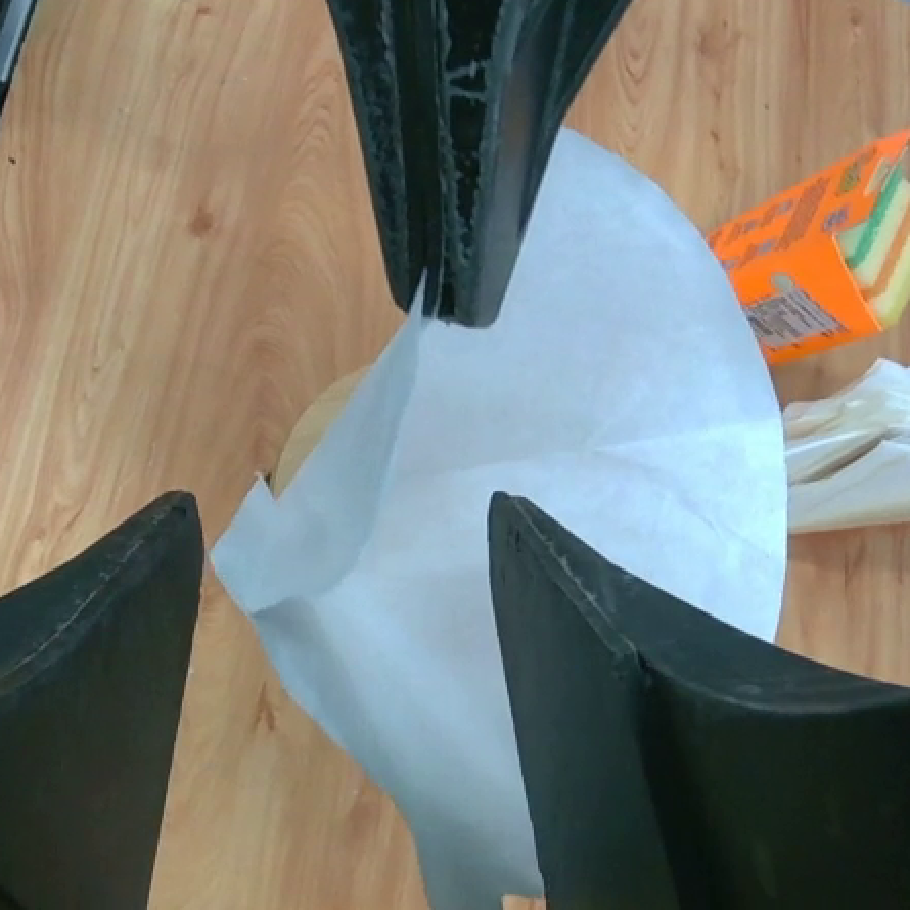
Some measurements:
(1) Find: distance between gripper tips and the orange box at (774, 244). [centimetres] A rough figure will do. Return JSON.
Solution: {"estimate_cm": 42}
